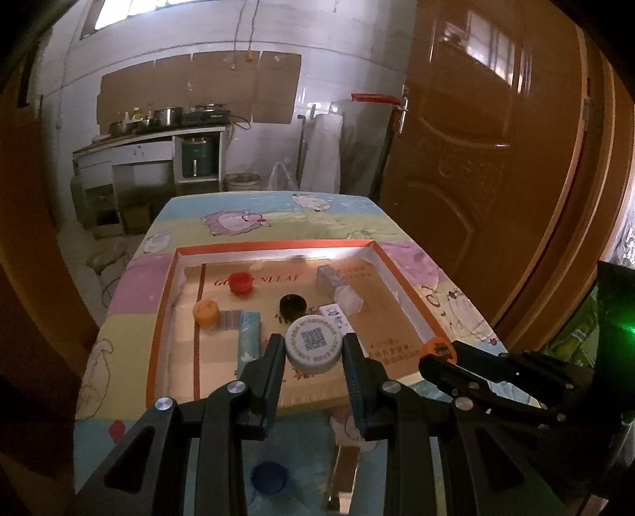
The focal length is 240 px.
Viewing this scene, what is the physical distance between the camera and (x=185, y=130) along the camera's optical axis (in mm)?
1126

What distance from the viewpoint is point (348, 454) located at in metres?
0.149

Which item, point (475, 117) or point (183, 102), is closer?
point (475, 117)

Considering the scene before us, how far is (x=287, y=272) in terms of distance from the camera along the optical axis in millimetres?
330

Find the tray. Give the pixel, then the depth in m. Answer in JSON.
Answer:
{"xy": [218, 354], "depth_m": 0.215}

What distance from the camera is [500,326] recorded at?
528 millimetres

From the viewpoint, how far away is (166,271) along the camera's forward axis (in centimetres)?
29.6

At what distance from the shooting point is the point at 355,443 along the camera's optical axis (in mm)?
168

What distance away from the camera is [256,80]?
141.2 centimetres

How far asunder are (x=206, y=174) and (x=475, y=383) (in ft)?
5.745

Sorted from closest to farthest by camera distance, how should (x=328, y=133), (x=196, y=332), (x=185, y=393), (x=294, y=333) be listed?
(x=294, y=333) < (x=185, y=393) < (x=196, y=332) < (x=328, y=133)

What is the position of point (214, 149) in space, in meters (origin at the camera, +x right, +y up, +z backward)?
(-0.677, 0.857, -1.369)

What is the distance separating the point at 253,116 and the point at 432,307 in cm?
195.9

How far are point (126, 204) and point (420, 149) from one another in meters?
1.932

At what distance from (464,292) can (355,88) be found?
195.8 cm

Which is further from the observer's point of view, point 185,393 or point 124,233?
point 124,233

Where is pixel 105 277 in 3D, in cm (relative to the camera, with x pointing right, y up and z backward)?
(-125.1, -0.1, -105.5)

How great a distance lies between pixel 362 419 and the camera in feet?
0.229

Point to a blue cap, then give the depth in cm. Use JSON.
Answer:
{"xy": [270, 478], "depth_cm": 13.1}
